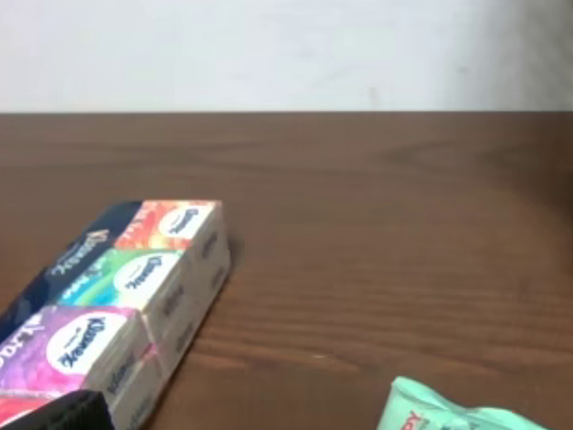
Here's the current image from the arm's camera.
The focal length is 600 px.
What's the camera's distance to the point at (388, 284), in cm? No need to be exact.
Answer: ~38 cm
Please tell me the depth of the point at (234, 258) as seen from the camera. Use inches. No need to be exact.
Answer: ~17 in
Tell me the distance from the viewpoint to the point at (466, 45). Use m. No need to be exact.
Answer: ~0.56 m
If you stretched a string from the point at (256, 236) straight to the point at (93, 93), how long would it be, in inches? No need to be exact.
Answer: ~13 in
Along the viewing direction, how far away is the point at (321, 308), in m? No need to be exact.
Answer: ~0.37 m
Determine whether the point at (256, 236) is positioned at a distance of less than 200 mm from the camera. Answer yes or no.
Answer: no
